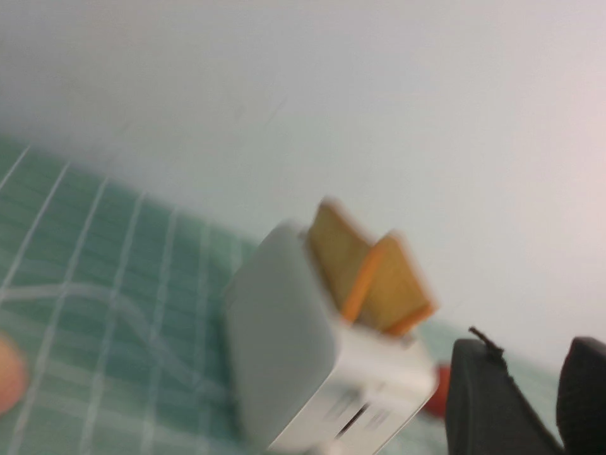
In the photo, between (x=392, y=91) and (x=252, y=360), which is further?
(x=392, y=91)

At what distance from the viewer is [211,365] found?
0.574m

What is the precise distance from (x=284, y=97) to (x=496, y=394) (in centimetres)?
65.6

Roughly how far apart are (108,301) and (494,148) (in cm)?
53.5

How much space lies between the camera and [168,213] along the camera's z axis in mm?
755

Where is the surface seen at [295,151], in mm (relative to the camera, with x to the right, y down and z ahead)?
(-10, -101, 766)

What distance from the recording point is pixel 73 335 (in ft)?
1.666

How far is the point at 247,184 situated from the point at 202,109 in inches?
4.89

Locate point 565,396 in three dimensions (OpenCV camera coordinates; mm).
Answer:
(51, 33, 110)

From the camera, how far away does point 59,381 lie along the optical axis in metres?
0.465

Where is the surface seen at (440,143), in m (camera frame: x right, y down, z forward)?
(0.186, -0.114, 0.774)

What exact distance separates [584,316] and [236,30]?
77.3 centimetres

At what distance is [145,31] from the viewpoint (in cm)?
65.6

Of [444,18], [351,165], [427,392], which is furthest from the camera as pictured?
[351,165]

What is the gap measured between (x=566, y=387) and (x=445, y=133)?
0.686 meters

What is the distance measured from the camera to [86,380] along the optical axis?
1.572 feet

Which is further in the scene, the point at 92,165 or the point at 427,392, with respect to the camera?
the point at 92,165

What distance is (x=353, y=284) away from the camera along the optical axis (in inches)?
19.07

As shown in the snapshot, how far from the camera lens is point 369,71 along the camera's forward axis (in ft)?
2.311

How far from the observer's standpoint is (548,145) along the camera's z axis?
78.3cm

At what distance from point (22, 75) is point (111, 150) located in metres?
0.131

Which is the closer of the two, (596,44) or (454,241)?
(596,44)

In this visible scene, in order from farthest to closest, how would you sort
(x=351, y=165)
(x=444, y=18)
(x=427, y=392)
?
(x=351, y=165) > (x=444, y=18) > (x=427, y=392)
